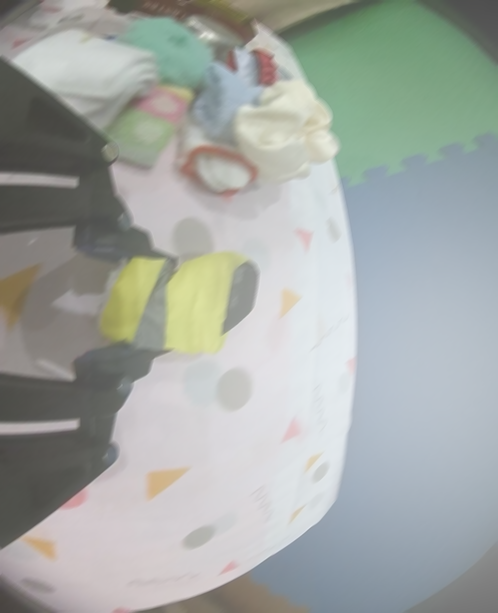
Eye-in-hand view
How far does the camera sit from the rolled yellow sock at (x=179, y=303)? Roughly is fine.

0.09 m

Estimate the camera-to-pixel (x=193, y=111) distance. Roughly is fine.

0.12 m

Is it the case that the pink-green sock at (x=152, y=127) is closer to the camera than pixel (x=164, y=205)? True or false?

True

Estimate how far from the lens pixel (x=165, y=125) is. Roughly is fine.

0.10 m

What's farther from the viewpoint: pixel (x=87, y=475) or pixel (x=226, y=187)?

Pixel (x=226, y=187)

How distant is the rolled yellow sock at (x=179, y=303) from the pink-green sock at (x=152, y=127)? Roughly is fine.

0.10 m

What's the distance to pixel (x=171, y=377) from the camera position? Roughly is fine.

0.13 m

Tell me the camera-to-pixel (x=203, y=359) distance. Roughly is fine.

0.14 m

